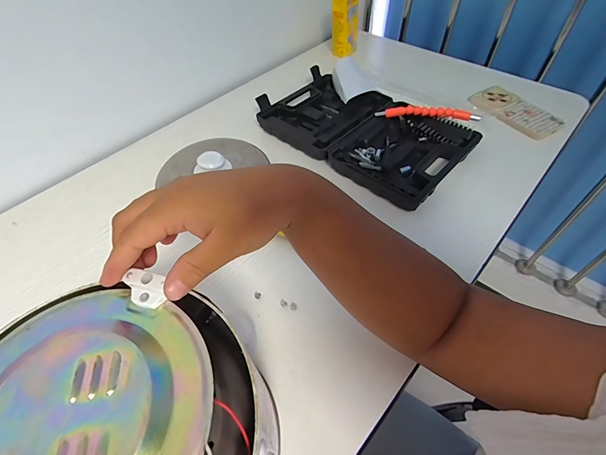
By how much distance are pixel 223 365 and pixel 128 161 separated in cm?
47.6

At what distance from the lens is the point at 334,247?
0.25 m

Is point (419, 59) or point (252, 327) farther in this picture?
point (419, 59)

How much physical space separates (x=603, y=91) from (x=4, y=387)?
1.02 meters

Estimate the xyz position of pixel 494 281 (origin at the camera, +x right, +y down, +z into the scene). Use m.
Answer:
(0.677, 0.191, 1.166)

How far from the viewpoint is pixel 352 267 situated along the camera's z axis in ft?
0.84

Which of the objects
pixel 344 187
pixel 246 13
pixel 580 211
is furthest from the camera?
pixel 246 13

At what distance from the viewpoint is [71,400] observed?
183 millimetres

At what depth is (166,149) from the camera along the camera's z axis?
24.38 inches

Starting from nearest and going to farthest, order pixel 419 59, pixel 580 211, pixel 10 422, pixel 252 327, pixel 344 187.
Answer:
pixel 10 422 < pixel 252 327 < pixel 344 187 < pixel 419 59 < pixel 580 211

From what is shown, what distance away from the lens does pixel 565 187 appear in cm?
94.5

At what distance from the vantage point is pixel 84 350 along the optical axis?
199 mm

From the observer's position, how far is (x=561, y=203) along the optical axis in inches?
38.90

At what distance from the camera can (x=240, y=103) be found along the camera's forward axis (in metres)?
0.73

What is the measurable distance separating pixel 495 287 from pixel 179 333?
1.25 meters

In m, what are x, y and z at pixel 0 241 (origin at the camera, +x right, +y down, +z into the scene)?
(-0.447, 0.020, 0.487)

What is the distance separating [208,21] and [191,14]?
6.1cm

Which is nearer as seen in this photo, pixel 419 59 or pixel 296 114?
pixel 296 114

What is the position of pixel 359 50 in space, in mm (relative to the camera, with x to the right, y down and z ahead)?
(177, -559, 1040)

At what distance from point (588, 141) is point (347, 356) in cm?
86.4

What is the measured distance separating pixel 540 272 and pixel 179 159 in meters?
1.22

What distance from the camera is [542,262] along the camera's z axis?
3.762ft

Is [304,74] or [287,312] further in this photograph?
[304,74]
